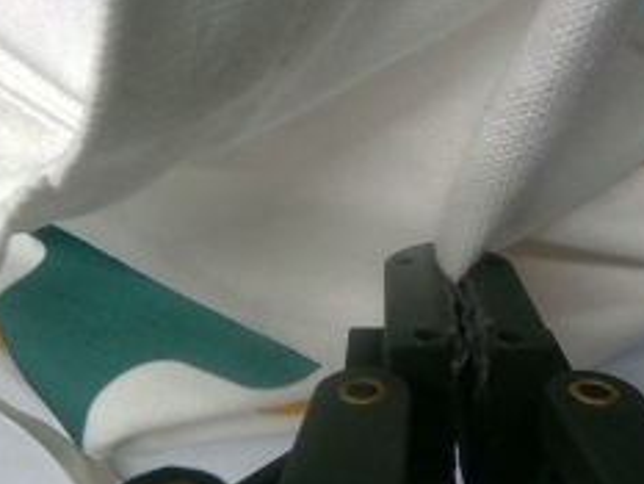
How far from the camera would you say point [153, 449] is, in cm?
19.4 centimeters.
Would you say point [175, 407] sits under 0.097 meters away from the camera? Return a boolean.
False
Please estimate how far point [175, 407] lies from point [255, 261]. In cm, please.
5.8 centimeters.
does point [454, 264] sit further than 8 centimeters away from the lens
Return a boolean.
True
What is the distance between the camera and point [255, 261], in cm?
15.9 centimeters.
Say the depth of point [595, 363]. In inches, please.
6.3 inches.
